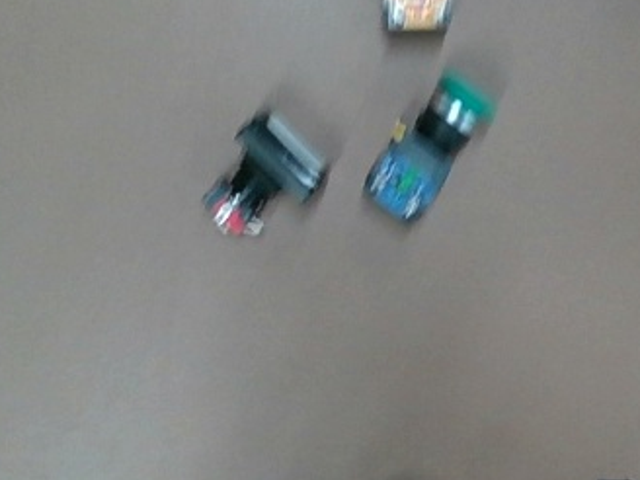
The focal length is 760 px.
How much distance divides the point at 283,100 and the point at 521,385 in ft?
0.719

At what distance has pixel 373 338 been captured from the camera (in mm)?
445

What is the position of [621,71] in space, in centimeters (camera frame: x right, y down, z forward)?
(17.3, -9.7, 41.3)

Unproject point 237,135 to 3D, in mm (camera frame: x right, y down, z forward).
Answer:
(-42, -54, 399)

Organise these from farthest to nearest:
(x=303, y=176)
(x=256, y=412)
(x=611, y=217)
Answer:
(x=256, y=412), (x=611, y=217), (x=303, y=176)

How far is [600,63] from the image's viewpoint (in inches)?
16.23

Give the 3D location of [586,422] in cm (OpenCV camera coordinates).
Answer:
(16.4, 11.3, 45.1)

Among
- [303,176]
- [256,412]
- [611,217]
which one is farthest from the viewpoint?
[256,412]

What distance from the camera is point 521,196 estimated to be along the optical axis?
42.7 centimetres

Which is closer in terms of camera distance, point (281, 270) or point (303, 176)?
point (303, 176)

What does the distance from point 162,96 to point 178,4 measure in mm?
50

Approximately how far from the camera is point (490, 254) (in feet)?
1.424

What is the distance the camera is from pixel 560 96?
1.366 feet

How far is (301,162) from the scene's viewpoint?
400mm

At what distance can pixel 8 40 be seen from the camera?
1.389ft

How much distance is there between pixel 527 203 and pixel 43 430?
308 mm

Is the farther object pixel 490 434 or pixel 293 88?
pixel 490 434

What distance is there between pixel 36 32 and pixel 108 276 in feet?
0.449

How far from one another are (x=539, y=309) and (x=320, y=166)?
6.13 inches

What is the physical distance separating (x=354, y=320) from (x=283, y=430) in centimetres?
7.8

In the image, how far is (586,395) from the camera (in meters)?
0.448

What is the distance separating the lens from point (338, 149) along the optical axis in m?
0.426

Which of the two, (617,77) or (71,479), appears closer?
(617,77)
